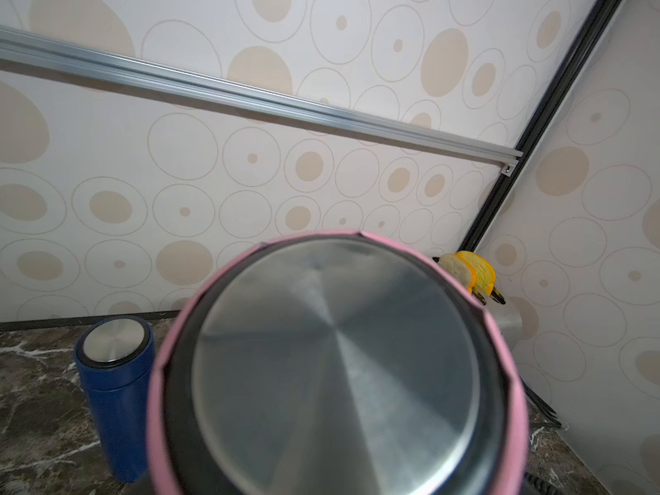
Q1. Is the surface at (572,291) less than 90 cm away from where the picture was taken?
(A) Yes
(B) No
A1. (A) Yes

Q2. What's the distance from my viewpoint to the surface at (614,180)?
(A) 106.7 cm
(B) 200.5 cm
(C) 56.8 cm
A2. (C) 56.8 cm

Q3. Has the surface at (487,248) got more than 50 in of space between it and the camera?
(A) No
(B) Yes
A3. (A) No

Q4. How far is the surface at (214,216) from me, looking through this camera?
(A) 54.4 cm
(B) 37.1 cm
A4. (A) 54.4 cm

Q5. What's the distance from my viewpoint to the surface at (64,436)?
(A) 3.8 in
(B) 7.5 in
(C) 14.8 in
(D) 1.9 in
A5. (C) 14.8 in

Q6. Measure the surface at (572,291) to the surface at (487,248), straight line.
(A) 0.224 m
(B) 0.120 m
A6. (A) 0.224 m

